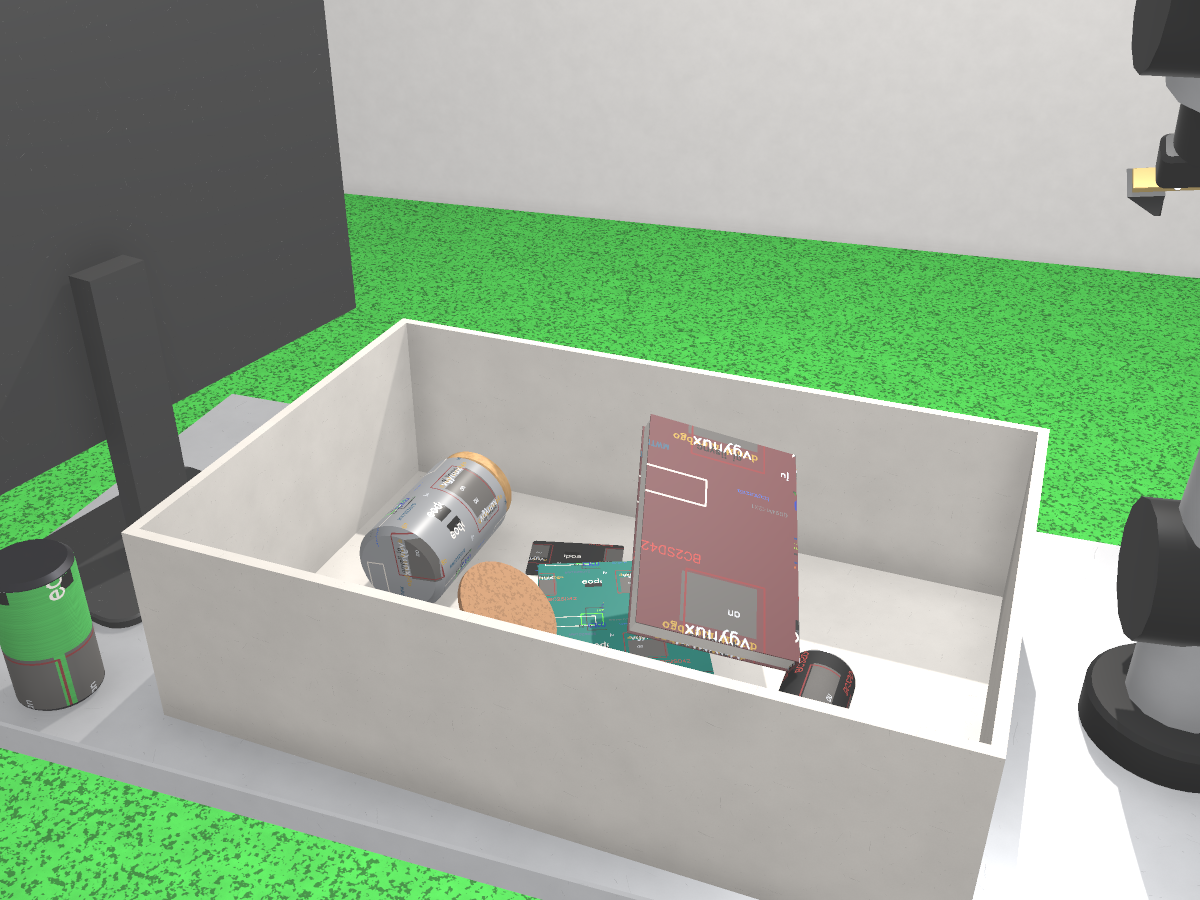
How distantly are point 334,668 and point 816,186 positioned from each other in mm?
3642

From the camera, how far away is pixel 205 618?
0.854 meters

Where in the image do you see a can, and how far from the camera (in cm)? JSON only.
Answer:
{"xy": [47, 626], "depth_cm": 89.2}

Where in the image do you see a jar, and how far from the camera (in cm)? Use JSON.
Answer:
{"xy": [436, 527], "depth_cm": 101.6}

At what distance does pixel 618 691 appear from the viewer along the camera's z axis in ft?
2.425

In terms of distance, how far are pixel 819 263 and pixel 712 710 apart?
3.518 metres

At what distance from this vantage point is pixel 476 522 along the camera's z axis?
1.057 metres

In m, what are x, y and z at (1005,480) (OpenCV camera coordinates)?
(0.340, 0.026, 1.005)

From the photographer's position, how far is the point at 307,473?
1.041 meters

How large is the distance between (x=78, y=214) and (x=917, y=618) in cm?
77.1

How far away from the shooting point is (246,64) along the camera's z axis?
1.074 m

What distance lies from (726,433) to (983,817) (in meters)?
0.472

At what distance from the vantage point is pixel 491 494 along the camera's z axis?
108.5 cm

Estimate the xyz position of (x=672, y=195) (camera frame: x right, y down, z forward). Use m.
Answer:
(0.263, -0.922, 4.341)

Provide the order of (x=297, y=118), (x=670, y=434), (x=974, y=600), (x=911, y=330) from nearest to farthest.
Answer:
1. (x=670, y=434)
2. (x=974, y=600)
3. (x=297, y=118)
4. (x=911, y=330)

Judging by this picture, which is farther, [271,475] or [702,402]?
[702,402]

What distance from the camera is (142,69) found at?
979mm

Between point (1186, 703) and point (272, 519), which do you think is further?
point (272, 519)

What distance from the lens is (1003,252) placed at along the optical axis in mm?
4113
